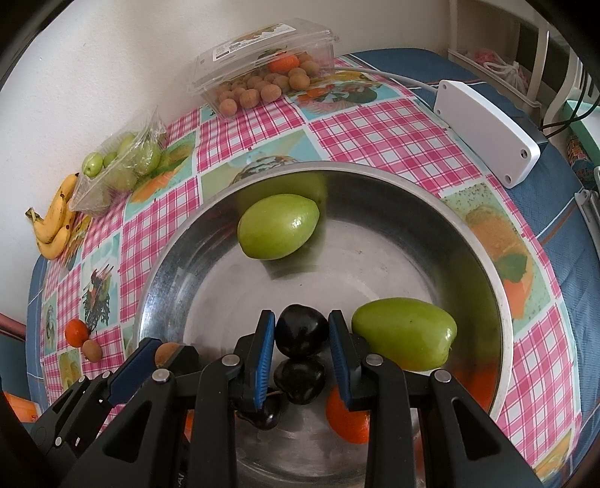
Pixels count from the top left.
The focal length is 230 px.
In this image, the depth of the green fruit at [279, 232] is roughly 132 mm.
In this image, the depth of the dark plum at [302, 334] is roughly 111 mm.
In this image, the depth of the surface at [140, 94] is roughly 238 mm.
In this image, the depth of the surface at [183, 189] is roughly 211 mm.
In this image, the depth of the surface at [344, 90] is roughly 216 mm.
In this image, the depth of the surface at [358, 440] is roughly 80 mm.
